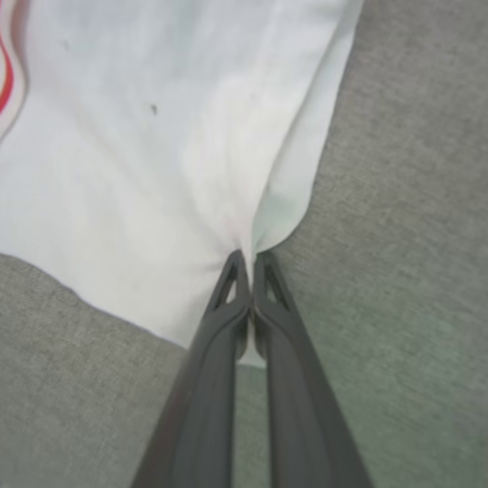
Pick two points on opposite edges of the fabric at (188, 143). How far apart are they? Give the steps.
Actual size ≈ 9.7 cm
Endpoints: (28, 85), (310, 187)
Size in pixels = sqrt((310 - 28)^2 + (187 - 85)^2) = 300 px
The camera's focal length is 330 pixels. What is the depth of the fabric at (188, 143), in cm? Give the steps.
Depth = focal length * actual size / size in pixels = 330 * 9.7 / 300 = 10.7 cm
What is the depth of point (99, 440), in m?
0.106
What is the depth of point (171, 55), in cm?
10.3
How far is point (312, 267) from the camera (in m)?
0.100
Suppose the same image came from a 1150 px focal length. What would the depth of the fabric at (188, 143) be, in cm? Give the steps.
Depth = focal length * actual size / size in pixels = 1150 * 9.7 / 300 = 37.2 cm
